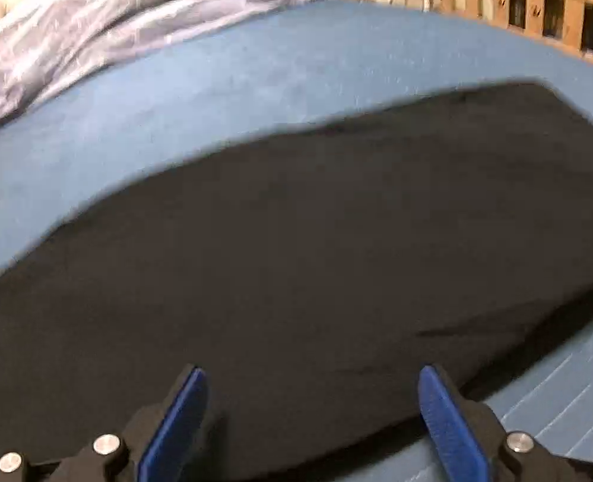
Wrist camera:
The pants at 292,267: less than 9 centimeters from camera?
No
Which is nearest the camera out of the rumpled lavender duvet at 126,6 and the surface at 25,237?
surface at 25,237
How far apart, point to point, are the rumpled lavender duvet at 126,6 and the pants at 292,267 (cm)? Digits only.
122.2
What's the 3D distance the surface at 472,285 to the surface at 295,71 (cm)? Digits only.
39.8
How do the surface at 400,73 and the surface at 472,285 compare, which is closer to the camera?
surface at 472,285
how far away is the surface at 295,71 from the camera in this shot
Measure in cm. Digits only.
44.9
